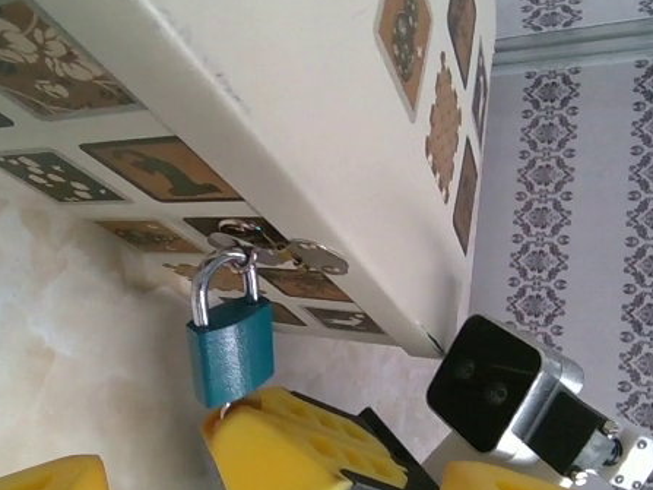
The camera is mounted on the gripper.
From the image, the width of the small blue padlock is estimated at 2 centimetres.
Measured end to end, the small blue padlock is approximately 4 centimetres.
